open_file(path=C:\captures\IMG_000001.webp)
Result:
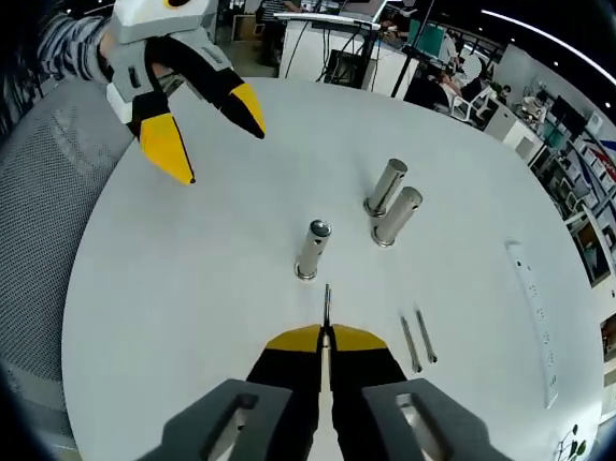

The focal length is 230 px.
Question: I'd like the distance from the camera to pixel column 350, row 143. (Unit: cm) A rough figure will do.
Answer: 31

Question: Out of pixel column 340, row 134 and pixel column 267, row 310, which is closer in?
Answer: pixel column 267, row 310

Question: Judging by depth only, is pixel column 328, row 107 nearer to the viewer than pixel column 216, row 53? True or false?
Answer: False

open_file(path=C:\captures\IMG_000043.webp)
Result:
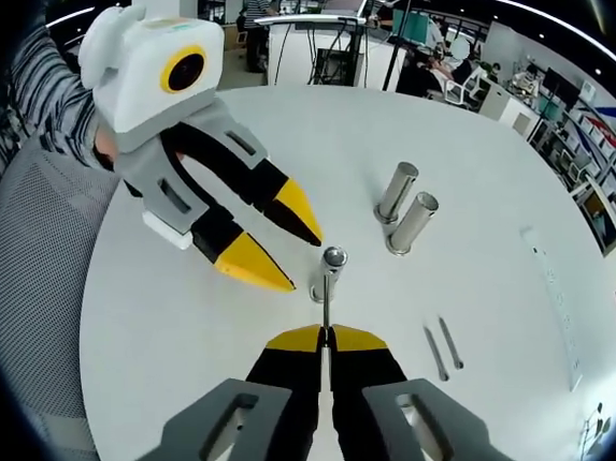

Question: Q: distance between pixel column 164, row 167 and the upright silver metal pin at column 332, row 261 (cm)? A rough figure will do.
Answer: 11

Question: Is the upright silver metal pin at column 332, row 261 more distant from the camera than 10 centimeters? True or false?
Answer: True

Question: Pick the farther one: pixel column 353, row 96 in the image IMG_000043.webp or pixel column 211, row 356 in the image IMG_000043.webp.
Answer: pixel column 353, row 96 in the image IMG_000043.webp

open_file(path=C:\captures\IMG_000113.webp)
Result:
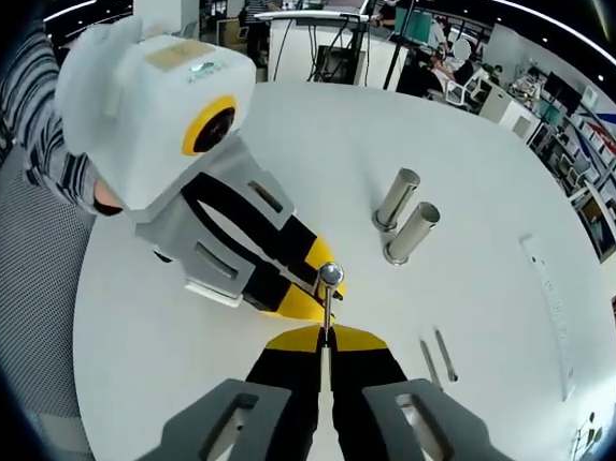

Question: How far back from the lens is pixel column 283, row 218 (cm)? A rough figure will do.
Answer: 14

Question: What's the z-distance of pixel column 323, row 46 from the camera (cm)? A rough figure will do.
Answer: 142

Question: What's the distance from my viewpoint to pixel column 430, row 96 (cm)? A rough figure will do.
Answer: 174

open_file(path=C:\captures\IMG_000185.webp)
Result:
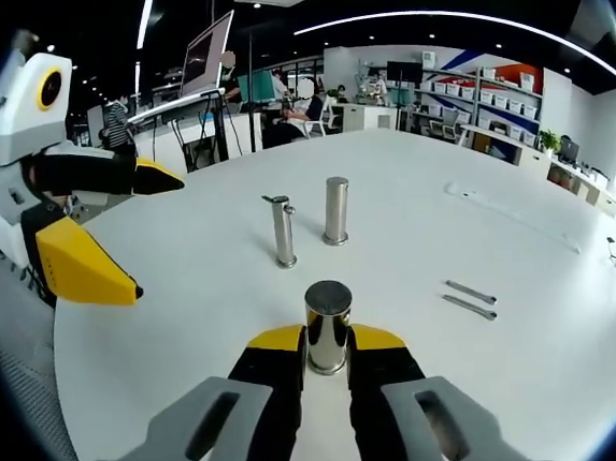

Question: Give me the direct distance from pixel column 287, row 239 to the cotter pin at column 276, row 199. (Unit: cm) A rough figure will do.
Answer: 3

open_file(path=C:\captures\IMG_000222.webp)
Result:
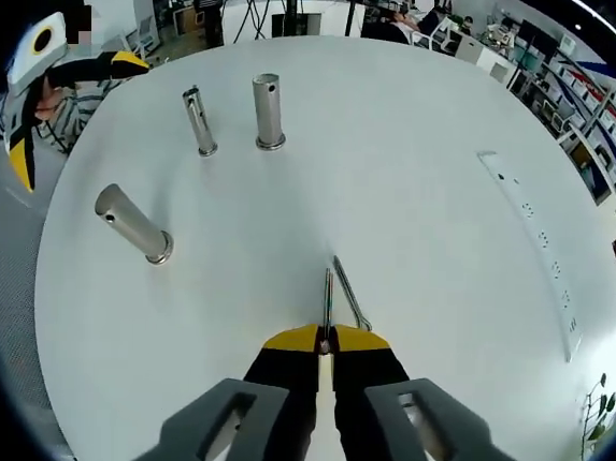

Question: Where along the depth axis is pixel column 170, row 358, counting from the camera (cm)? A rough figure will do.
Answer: 11

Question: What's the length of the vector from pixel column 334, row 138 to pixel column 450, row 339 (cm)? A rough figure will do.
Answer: 19

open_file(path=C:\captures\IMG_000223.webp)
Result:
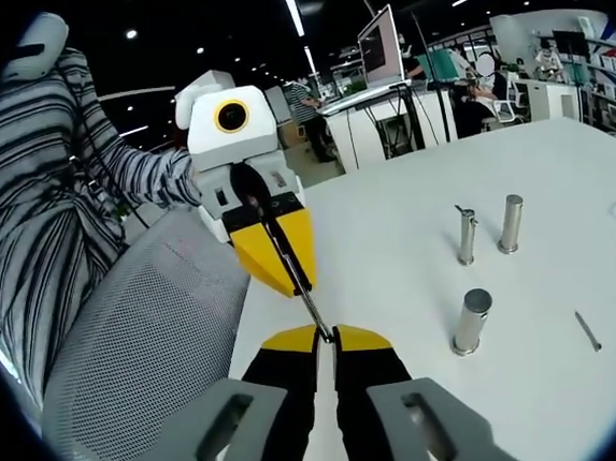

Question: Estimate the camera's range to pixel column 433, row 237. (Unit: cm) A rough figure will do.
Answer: 25

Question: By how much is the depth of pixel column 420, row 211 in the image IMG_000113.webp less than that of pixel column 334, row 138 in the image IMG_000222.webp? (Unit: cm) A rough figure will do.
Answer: 5

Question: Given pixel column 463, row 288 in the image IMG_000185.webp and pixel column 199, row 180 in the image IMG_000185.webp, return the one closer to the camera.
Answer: pixel column 463, row 288 in the image IMG_000185.webp

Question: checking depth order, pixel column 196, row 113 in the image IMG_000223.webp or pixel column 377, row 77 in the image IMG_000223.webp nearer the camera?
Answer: pixel column 196, row 113 in the image IMG_000223.webp

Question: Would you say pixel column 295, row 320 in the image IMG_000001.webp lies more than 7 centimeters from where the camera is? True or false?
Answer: True

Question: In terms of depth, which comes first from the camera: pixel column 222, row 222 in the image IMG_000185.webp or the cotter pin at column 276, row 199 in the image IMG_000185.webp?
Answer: cotter pin at column 276, row 199 in the image IMG_000185.webp

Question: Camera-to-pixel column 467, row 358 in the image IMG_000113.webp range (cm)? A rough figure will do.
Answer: 14

